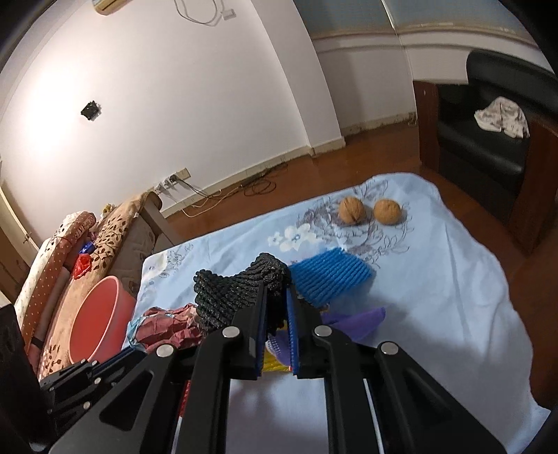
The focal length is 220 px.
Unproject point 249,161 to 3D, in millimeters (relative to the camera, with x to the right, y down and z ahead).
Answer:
(-229, -617, 1673)

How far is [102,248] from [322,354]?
83.1 centimetres

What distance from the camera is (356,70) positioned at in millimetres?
1336

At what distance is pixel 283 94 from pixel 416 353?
1702 mm

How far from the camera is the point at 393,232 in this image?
0.803 feet

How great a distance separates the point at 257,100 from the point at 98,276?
1.499 m

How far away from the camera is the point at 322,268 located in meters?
0.205

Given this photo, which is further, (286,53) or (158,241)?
(286,53)

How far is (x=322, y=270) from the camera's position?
0.202 meters

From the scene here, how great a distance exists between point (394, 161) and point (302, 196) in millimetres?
703

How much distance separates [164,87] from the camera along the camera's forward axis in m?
1.148

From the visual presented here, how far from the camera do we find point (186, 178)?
165.3 cm

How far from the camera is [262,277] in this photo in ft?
0.455

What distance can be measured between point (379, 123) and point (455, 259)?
2020 mm

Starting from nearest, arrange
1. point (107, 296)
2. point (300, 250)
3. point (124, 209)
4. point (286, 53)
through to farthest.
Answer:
point (300, 250), point (107, 296), point (124, 209), point (286, 53)

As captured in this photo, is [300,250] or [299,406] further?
[300,250]

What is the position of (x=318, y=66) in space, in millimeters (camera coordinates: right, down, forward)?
(291, -1209, 1150)

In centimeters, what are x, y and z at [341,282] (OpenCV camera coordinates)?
(6.0, 4.1, 19.0)

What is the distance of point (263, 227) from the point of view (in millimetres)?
332

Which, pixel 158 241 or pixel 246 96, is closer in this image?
pixel 158 241

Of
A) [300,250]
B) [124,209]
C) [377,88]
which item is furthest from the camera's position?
[377,88]

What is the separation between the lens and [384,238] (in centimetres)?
24.5

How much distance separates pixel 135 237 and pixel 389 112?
2225 millimetres
